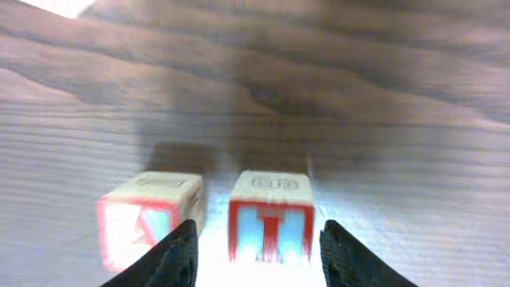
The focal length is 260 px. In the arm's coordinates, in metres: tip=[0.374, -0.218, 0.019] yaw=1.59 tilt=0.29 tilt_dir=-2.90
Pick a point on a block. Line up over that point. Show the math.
Block: pixel (272, 198)
Spot straight below the gripper: (254, 235)
Gap right in the picture ≈ 0.006 m
Gap up in the picture ≈ 0.016 m
Picture right, in the arm's axes = (cos(yaw), sin(yaw)) = (cos(1.59), sin(1.59)) = (-0.019, 1.000)
Picture up, in the arm's axes = (-sin(yaw), cos(yaw)) = (-1.000, -0.019)
Move = gap right × picture right + gap up × picture up = 0.006 × (-0.019, 1.000) + 0.016 × (-1.000, -0.019) = (-0.016, 0.006) m
Goal = tip + move = (0.374, -0.218) + (-0.016, 0.006) = (0.358, -0.212) m
Distance to move = √((-0.016)² + 0.006²) = 0.017 m
Lined up to begin with (within 0.02 m)? 0.017 < 0.02, so yes
